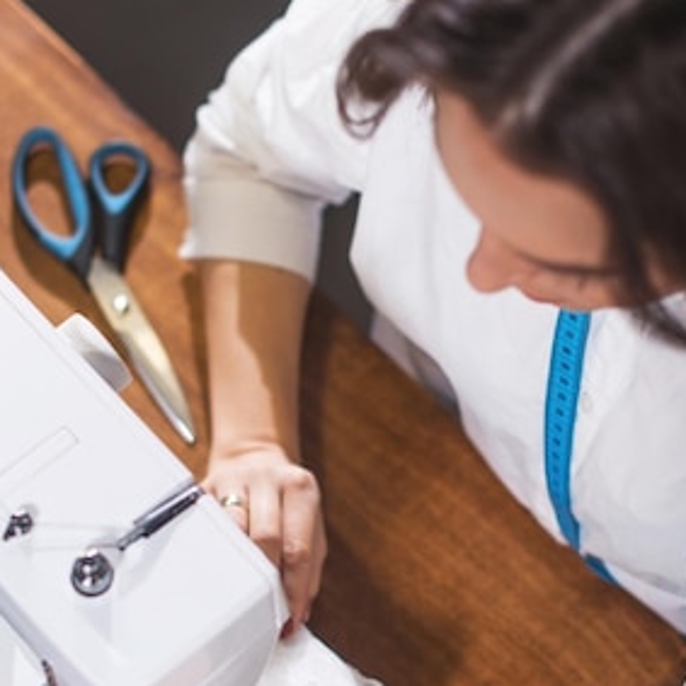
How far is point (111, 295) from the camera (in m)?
1.418
